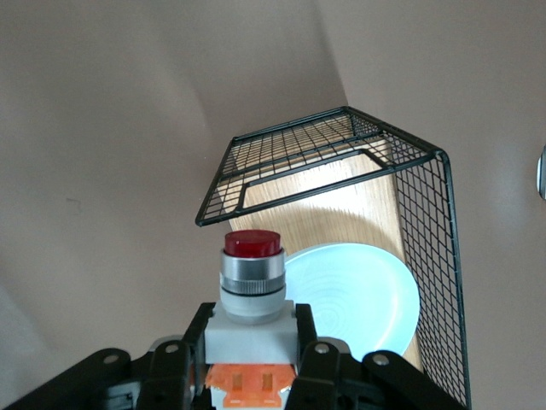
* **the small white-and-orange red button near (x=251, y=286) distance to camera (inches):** 5.1
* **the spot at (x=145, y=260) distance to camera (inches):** 19.7
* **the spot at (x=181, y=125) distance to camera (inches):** 16.7
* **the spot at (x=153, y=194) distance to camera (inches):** 18.1
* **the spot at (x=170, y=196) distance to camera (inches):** 18.2
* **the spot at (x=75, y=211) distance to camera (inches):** 18.4
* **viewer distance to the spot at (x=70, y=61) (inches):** 15.5
